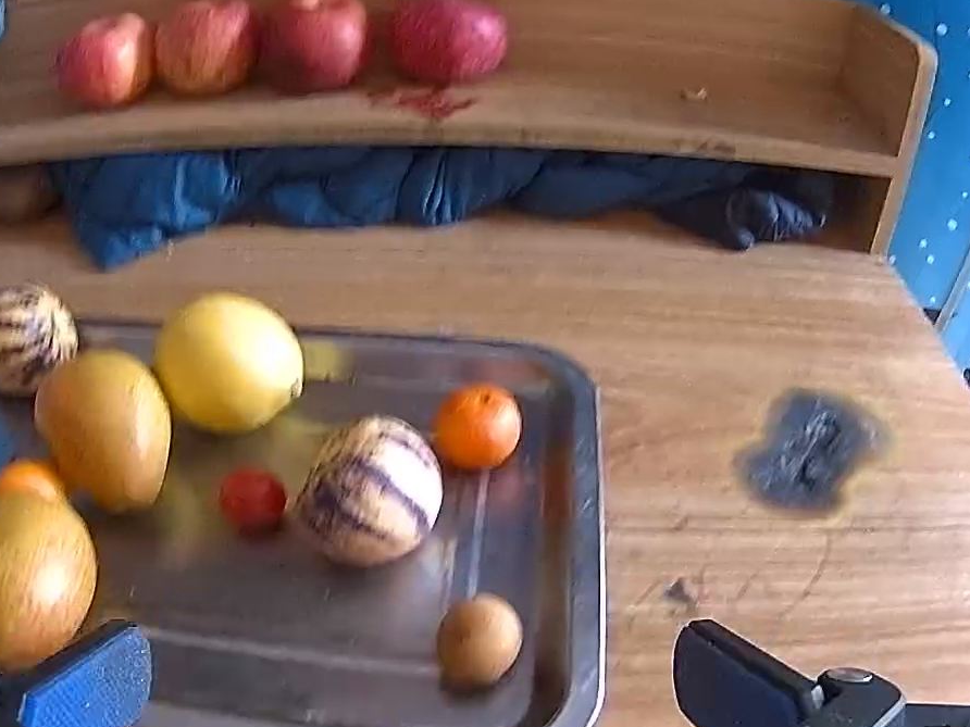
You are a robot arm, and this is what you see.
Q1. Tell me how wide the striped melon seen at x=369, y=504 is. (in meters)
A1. 0.045

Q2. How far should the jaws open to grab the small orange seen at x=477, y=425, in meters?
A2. 0.034

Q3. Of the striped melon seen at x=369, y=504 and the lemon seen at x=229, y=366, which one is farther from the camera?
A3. lemon

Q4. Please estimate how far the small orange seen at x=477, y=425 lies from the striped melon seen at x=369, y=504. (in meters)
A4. 0.067

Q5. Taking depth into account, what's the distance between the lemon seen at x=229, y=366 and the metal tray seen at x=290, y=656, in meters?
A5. 0.115

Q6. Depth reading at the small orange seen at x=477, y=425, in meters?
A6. 0.311

